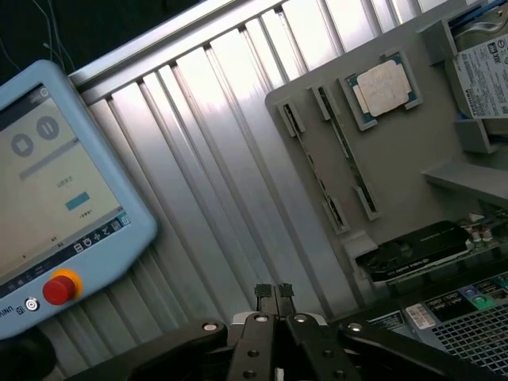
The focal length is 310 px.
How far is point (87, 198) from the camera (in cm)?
32.7
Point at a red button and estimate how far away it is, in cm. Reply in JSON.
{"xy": [59, 290], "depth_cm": 32.0}
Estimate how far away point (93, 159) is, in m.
0.32
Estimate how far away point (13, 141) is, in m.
0.32
